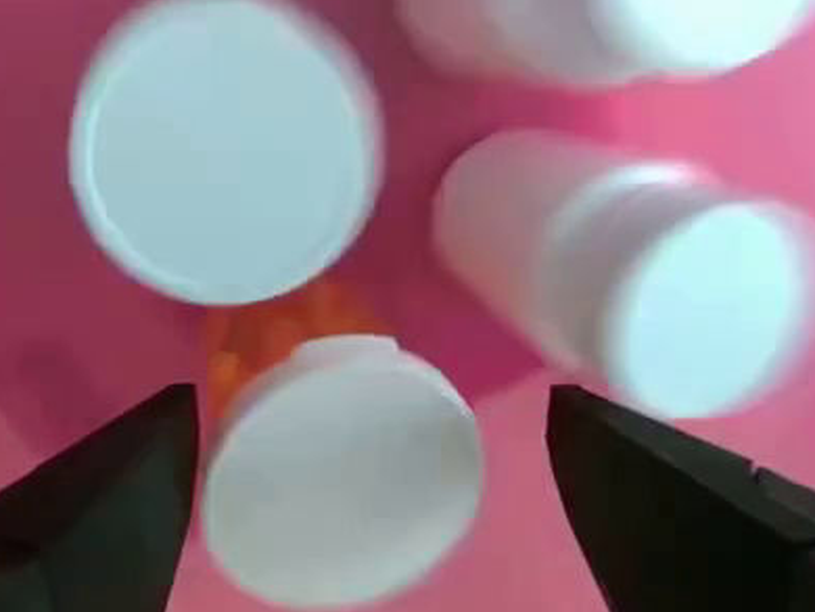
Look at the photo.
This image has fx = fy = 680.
**Quick one: is the white cap at [339, 471] under 0.09 metres wide? Write 1 for yes and 0 for no.**
1

**How far away from the viewer does the white cap at [339, 471] sit (m)? Leave out the unit.**
0.100

